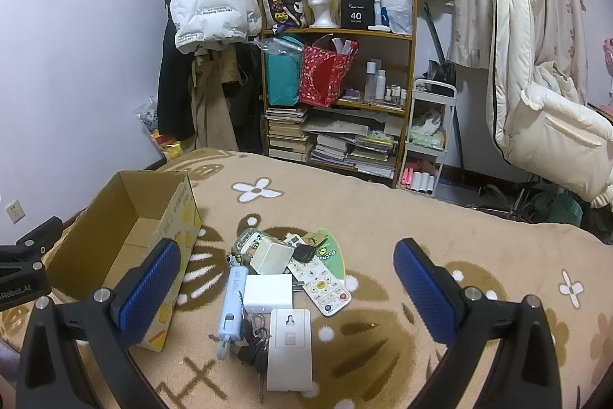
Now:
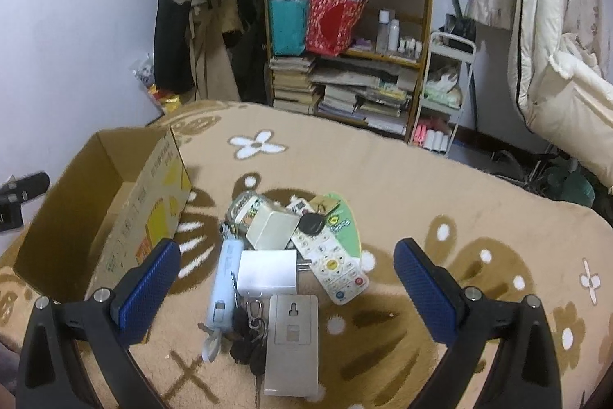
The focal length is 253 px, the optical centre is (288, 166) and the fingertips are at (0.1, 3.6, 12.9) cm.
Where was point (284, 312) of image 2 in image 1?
[282, 322]
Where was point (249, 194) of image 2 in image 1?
[252, 231]
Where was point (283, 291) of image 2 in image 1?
[281, 306]
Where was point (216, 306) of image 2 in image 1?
[226, 318]
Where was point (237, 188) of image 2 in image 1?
[241, 226]
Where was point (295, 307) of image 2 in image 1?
[292, 318]
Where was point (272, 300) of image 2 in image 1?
[272, 313]
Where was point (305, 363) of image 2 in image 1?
[301, 363]
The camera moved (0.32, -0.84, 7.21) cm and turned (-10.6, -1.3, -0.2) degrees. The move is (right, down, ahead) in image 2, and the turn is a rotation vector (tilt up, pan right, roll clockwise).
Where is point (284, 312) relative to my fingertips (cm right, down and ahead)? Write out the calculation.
In image 1: (282, 322)
Lens distortion: too large to triangulate
Depth by eye: about 22.3 cm
Right of the camera: about -0.4 cm
Down from the camera: about 14.5 cm
From the fingertips = (right, down, depth) - fingertips = (-0.4, 14.5, 22.3) - (0.1, 3.6, 12.9) = (-0.5, 10.9, 9.4) cm
Is that point where the fingertips would close? no
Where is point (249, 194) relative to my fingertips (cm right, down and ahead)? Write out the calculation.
In image 1: (252, 231)
Lens distortion: too large to triangulate
Depth by eye: about 33.1 cm
Right of the camera = (x - centre x) * depth / focal length = (249 - 288) * 33.1 / 253 = -5.1 cm
Down from the camera = (y - centre y) * depth / focal length = (194 - 166) * 33.1 / 253 = 3.7 cm
From the fingertips = (right, down, depth) - fingertips = (-5.1, 3.7, 33.1) - (0.1, 3.6, 12.9) = (-5.2, 0.1, 20.2) cm
Is that point where the fingertips would close? no
